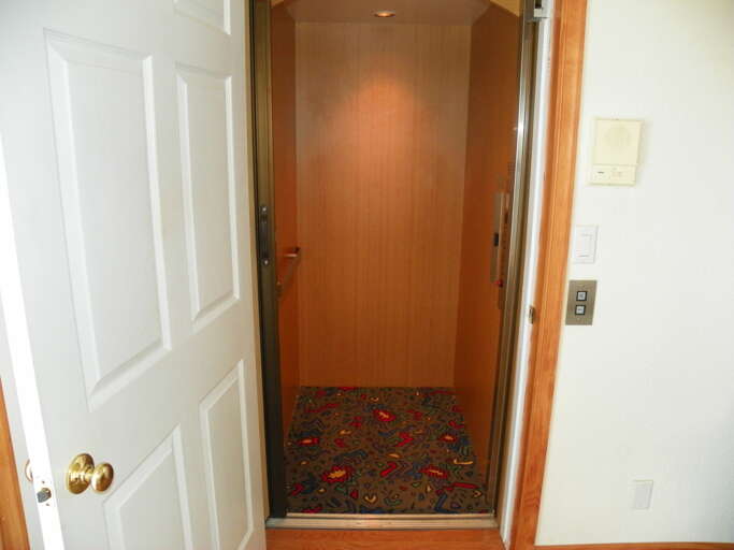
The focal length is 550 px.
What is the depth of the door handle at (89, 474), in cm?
92.2
